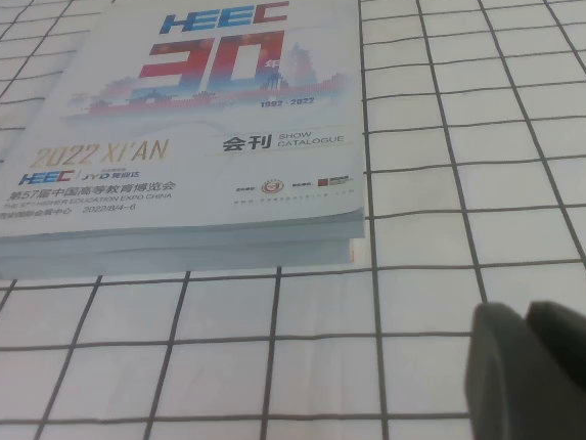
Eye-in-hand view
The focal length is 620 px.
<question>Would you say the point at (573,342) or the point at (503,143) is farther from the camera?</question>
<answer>the point at (503,143)</answer>
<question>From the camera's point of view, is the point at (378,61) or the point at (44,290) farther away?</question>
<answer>the point at (378,61)</answer>
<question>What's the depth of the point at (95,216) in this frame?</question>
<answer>approx. 356 millimeters</answer>
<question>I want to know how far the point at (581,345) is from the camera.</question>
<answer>approx. 100 millimeters</answer>
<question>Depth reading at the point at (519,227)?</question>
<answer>approx. 341 millimeters</answer>
